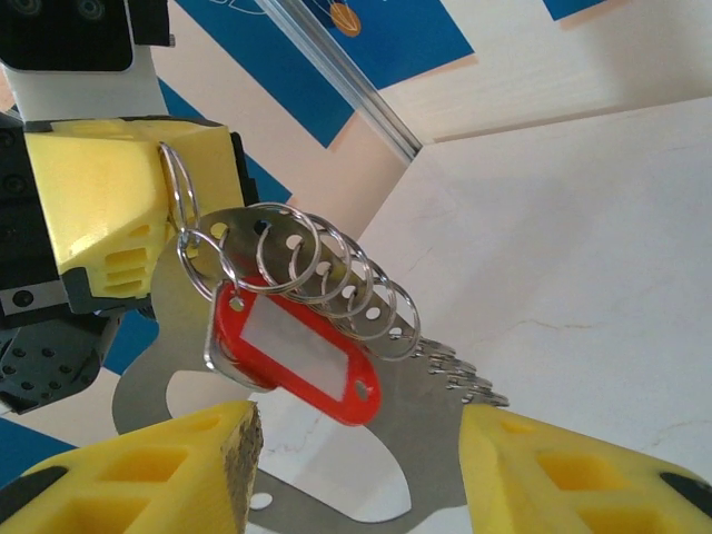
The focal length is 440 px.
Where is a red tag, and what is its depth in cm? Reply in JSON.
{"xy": [354, 408], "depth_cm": 11.8}
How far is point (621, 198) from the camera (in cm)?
44.4
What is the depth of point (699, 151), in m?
0.41
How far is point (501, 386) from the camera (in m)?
0.41
